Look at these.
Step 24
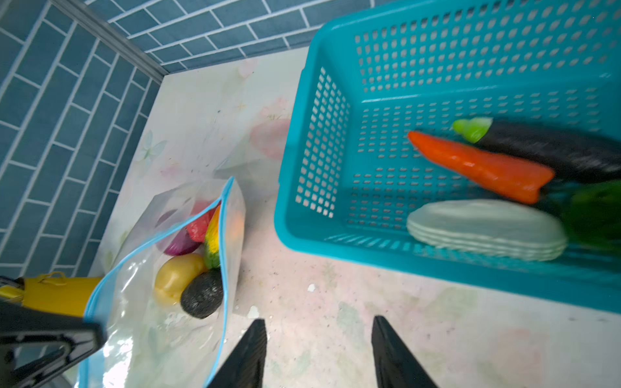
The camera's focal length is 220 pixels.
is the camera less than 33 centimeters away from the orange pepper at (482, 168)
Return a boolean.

true

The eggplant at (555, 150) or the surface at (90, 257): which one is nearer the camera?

the eggplant at (555, 150)

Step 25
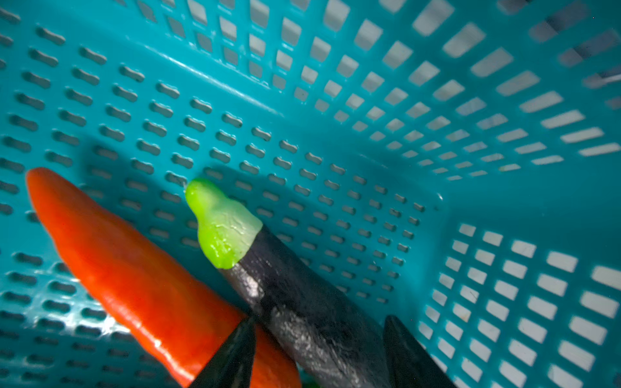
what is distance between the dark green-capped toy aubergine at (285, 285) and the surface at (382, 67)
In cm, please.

~8.7 centimeters

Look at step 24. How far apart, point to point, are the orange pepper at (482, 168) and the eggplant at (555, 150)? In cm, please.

~6.1 centimeters

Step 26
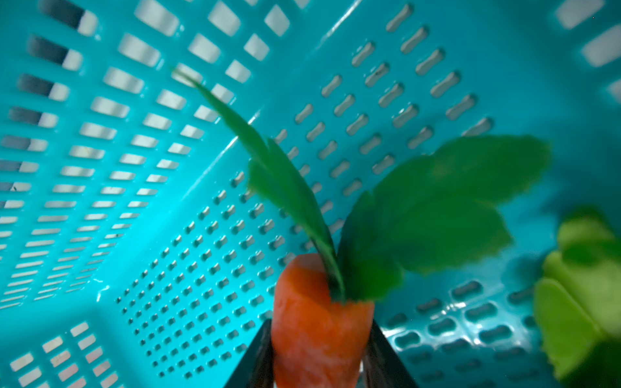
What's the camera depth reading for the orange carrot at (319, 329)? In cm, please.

~6.3 centimeters

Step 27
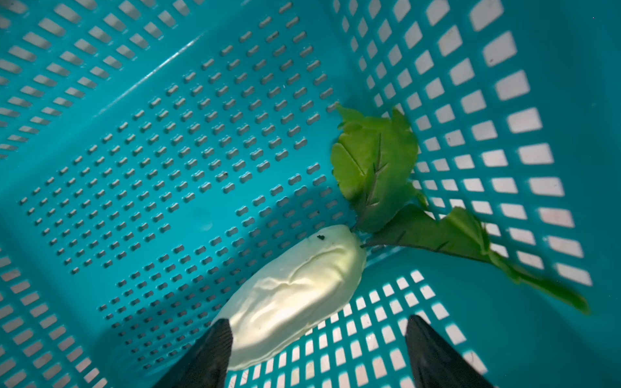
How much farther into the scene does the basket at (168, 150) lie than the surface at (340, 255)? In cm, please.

~3.8 centimeters

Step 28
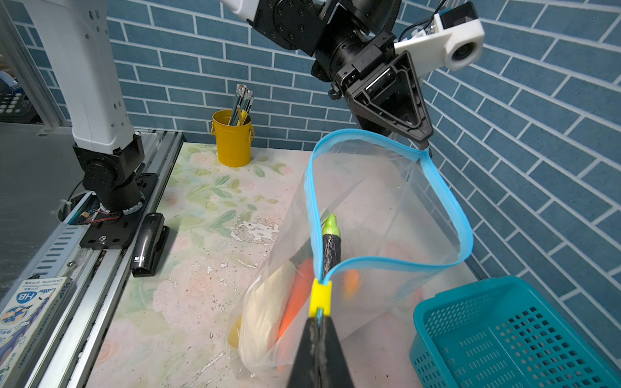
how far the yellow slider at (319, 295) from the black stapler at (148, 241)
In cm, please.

~40.5 centimeters

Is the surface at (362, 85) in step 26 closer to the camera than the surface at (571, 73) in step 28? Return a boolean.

true

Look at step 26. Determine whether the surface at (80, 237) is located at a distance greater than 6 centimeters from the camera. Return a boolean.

true

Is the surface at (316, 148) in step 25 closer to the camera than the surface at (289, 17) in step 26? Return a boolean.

false

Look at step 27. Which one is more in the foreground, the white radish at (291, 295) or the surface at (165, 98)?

the white radish at (291, 295)

